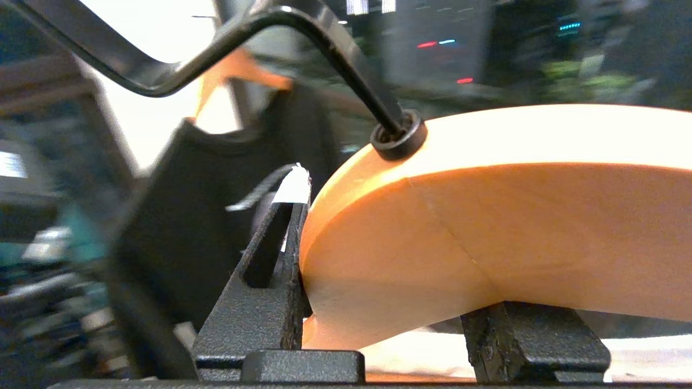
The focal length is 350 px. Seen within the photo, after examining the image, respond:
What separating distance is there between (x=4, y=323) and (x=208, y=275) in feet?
0.90

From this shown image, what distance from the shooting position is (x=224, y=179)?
0.48 metres

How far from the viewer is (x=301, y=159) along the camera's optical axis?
0.60 m

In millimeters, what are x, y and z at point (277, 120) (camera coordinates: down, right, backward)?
(-118, -114, -553)

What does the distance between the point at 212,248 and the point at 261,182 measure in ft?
0.40

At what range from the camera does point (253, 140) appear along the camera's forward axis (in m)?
0.52

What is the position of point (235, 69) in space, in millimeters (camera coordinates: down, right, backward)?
(-157, -142, -436)

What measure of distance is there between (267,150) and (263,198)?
0.08 m

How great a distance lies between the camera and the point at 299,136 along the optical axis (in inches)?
23.47

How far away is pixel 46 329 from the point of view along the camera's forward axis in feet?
1.60

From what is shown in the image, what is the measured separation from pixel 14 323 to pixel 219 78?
434 millimetres

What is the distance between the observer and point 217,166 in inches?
18.82

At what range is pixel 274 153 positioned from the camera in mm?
555

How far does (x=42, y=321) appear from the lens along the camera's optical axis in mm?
485

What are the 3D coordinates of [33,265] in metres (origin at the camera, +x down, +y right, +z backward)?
(0.099, -0.441, -0.480)

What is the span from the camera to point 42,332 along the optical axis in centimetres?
48.4

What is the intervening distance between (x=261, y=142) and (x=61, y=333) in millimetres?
400
